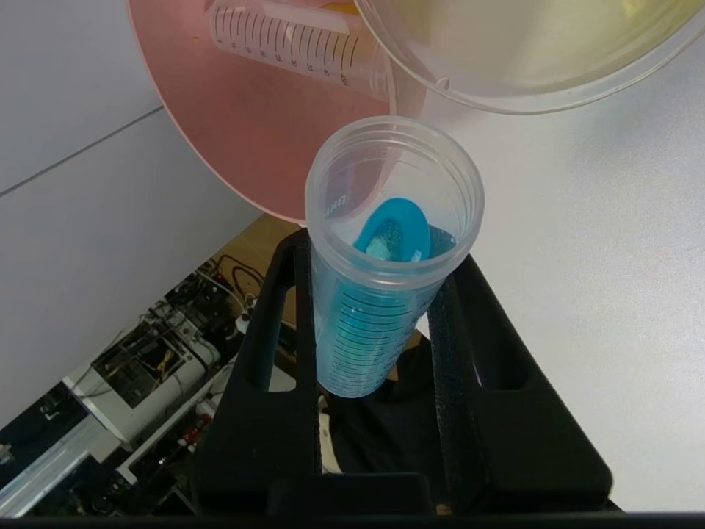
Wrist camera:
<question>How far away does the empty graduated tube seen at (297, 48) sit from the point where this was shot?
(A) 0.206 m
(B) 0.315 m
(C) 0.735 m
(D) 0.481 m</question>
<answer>A</answer>
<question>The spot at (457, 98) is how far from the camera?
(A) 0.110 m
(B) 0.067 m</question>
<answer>A</answer>
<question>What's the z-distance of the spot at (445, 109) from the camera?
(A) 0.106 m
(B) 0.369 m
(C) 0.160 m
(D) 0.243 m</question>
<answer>D</answer>
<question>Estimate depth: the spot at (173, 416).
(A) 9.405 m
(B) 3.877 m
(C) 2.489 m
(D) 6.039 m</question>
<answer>C</answer>
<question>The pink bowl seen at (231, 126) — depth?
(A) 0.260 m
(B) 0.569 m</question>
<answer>A</answer>
